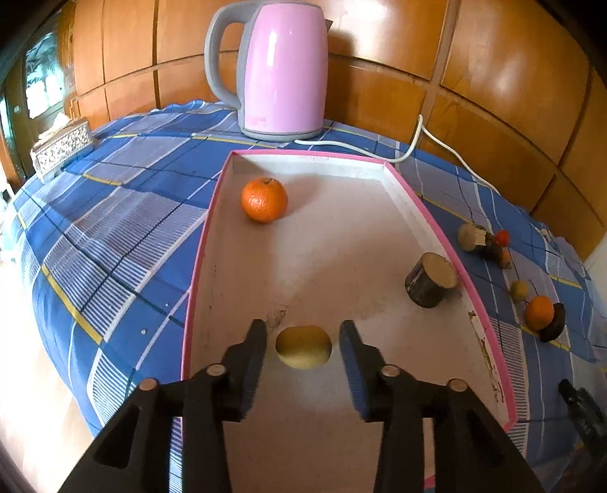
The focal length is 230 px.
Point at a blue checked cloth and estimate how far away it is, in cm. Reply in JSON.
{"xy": [104, 242], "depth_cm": 16.6}
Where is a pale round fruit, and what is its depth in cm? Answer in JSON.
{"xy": [304, 346], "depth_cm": 10.7}
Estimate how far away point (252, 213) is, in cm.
18.1
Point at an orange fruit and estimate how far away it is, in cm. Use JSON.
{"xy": [264, 199], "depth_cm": 17.5}
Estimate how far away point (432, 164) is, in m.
0.369
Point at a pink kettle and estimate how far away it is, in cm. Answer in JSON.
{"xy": [289, 101], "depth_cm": 27.9}
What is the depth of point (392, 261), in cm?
18.5
